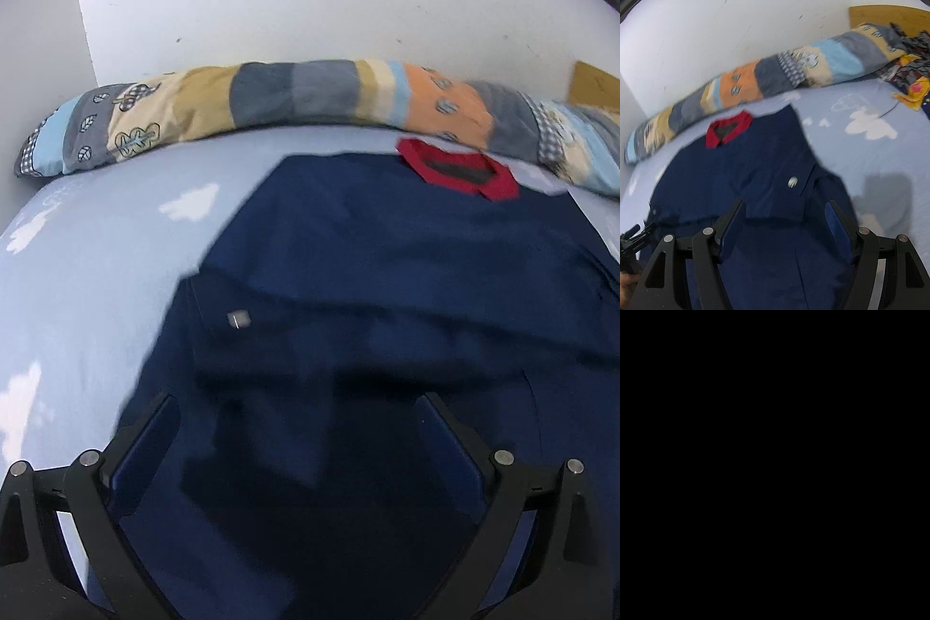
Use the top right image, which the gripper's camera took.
Which sits closer to the camera, the garment at (738, 166) or the cuff button at (793, 182), in this frame? The cuff button
How far are the cuff button at (793, 182) and the garment at (738, 166) from each other? Around 13.3 centimetres
What's the camera depth reading for the sheet at (900, 155)? Around 20.7 centimetres
what depth is the spot at pixel (794, 95) at Around 47.7 centimetres
What's the camera's distance to the spot at pixel (842, 261)? Around 13.5 centimetres
